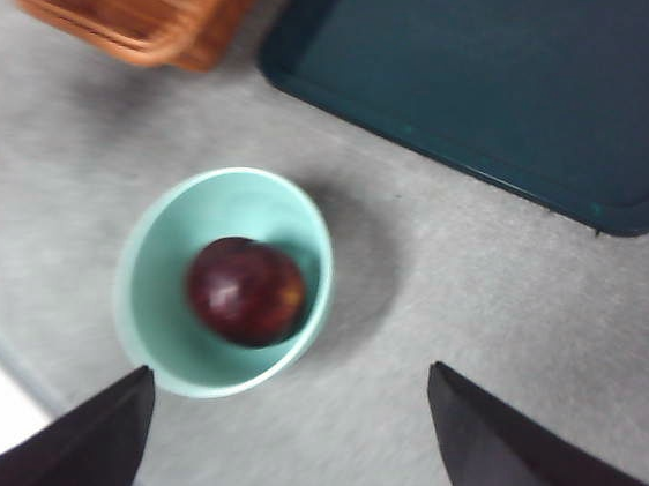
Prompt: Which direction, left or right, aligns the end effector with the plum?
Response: left

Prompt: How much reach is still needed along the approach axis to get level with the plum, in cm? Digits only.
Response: 13.1

